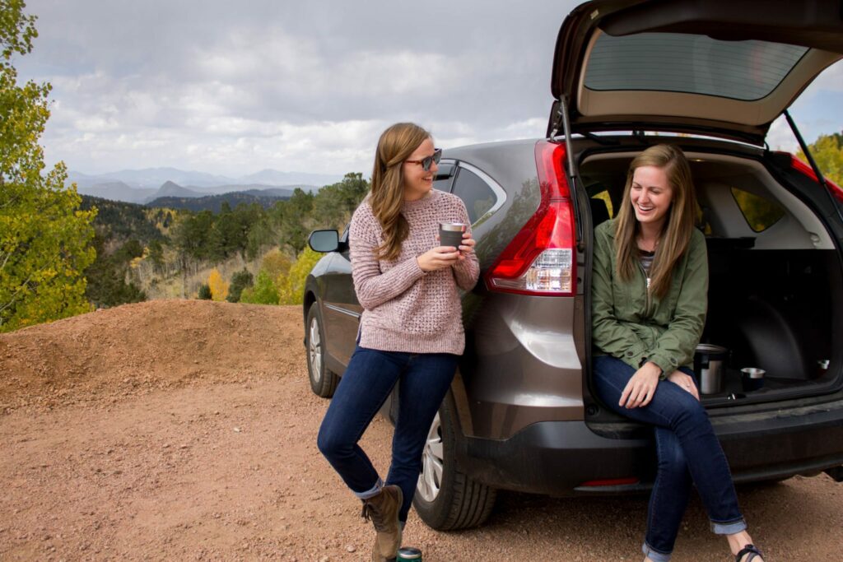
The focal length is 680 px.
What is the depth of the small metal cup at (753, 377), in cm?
302.9
